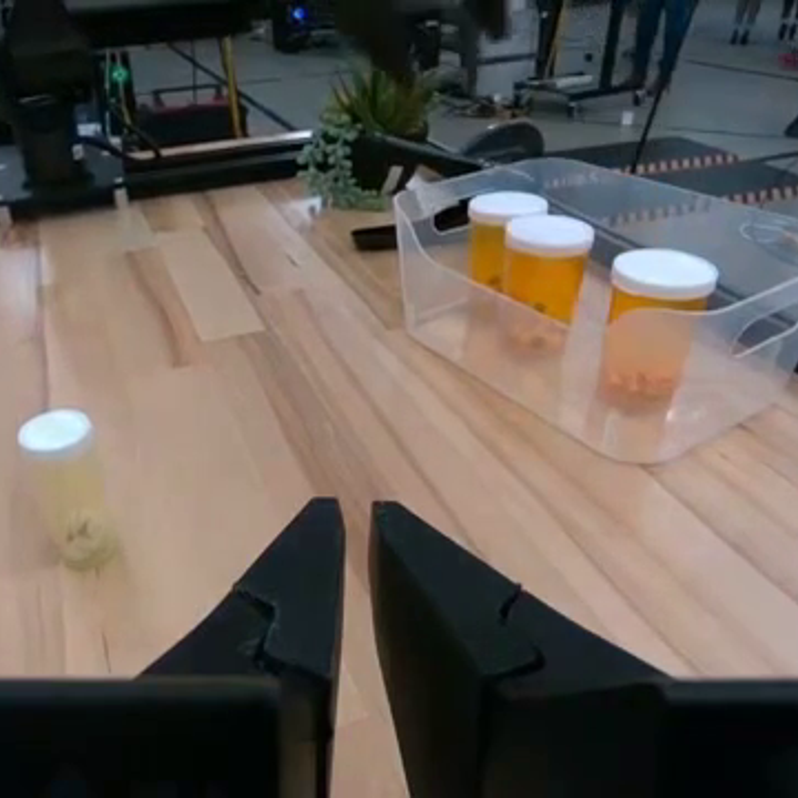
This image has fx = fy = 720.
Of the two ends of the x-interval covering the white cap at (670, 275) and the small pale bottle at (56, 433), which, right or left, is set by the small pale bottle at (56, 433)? Left
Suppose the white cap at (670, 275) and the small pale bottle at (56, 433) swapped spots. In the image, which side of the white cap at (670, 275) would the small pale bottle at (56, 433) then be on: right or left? Right
